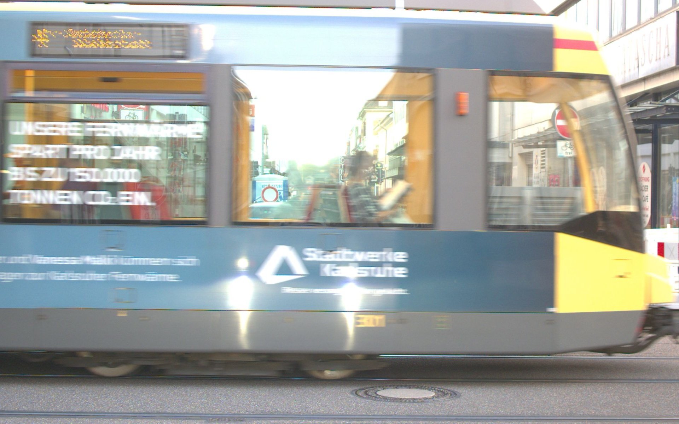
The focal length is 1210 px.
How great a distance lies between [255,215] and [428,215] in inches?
55.5

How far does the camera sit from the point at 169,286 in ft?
30.8

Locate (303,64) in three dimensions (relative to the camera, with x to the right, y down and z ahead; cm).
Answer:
(-26, -112, 948)

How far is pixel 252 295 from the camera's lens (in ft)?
31.0

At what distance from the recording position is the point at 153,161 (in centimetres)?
942

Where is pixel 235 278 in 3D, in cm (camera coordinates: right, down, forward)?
(-79, 55, 943)

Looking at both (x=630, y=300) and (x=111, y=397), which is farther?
(x=630, y=300)

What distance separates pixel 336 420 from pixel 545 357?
2089 millimetres

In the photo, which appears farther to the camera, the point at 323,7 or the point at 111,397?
the point at 323,7

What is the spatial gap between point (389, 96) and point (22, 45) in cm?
379

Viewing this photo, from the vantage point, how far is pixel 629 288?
9.79 metres

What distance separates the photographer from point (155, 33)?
9465 millimetres

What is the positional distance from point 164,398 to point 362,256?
1.86 meters

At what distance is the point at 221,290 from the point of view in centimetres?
946

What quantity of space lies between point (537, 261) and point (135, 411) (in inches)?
131

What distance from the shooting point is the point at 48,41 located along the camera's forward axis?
945cm

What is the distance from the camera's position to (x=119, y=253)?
31.0 feet

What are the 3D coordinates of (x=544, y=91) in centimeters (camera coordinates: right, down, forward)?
(202, -112, 1176)

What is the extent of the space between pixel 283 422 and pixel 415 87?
4540 mm

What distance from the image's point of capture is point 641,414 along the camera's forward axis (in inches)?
340
